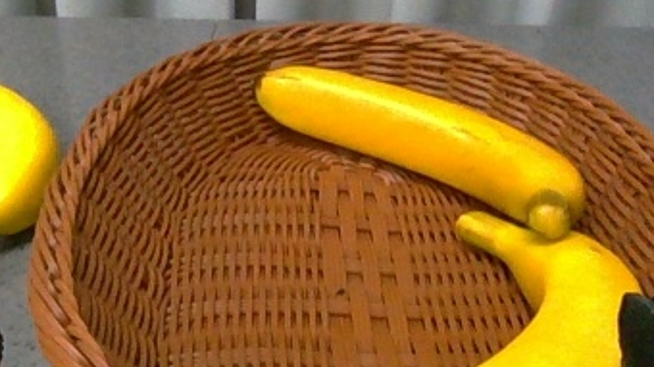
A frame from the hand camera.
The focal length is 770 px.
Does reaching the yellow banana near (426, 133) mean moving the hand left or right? right
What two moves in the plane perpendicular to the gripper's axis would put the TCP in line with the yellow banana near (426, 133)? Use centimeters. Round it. right: 9 cm, then down: 11 cm
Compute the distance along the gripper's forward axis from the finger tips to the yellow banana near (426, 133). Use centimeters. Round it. 26 cm
